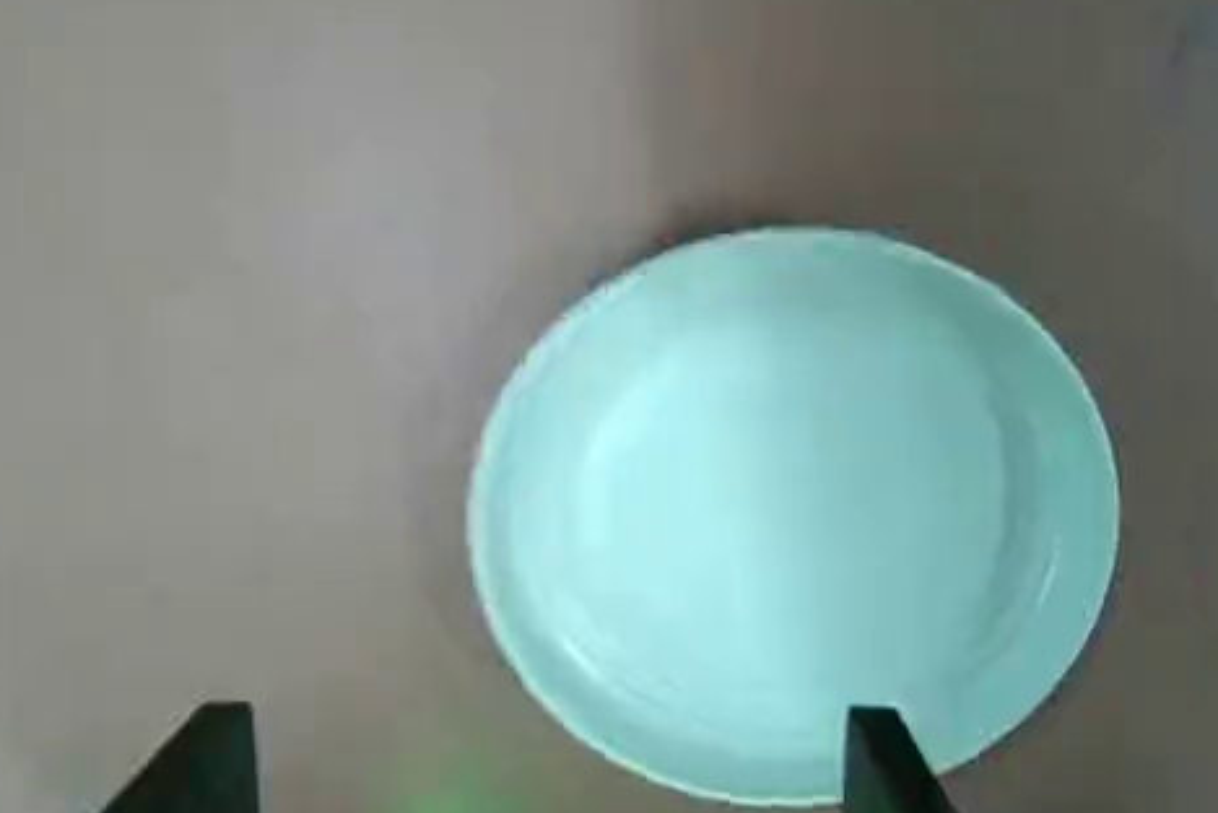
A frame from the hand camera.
Input: 28 centimeters: is the green plate wider than that?
Output: no
Input: The green plate is how far from the camera (centimetres)?
Output: 32.1 centimeters
